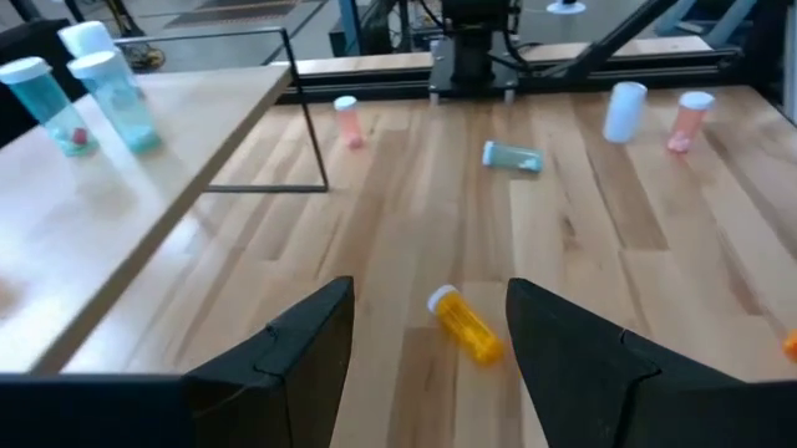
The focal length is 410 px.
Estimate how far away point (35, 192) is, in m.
0.257
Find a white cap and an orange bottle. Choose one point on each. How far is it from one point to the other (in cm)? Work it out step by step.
White cap: pixel (87, 39), depth: about 31.9 cm
Orange bottle: pixel (446, 304), depth: about 30.6 cm
Difference across the image: about 35.3 cm
Depth difference = 31.9 - 30.6 = 1.3 cm
Total distance = sqrt(difference across the image^2 + depth difference^2) = sqrt(35.3^2 + 1.3^2) = 35.3 cm
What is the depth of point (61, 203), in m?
0.244
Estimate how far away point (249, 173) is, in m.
0.511
